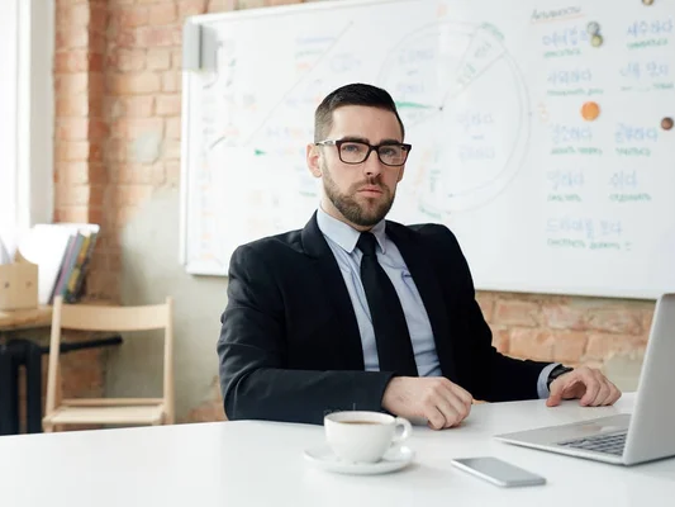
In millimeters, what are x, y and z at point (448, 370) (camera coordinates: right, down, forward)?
(242, 255, 2010)

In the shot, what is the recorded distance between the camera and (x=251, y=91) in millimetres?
3792

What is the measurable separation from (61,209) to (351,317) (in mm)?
2567

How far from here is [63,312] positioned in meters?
3.65

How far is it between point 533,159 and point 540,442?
193 centimetres

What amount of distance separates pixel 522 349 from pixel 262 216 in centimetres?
119

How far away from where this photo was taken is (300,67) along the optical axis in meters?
3.67

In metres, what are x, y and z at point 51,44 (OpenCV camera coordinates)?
(-1.27, -0.93, 4.08)

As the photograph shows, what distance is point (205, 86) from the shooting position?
389 centimetres

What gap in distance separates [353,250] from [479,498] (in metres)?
0.98

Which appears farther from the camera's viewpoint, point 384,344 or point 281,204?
point 281,204

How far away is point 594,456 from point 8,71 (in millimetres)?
3401

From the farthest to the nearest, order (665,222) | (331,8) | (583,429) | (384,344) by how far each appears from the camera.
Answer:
(331,8) → (665,222) → (384,344) → (583,429)

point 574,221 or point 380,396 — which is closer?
point 380,396

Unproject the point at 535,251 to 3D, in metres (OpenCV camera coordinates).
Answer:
(0.68, -0.01, 3.20)

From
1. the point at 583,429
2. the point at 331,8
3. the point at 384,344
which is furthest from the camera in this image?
the point at 331,8

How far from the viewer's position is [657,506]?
1.11 metres

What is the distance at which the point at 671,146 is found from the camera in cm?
293

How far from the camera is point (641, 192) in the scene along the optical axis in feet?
9.80

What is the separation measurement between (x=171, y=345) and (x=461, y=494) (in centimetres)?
271

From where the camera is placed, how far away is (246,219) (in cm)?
382

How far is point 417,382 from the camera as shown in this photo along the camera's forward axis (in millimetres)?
1539

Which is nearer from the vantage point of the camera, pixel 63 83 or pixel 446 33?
pixel 446 33
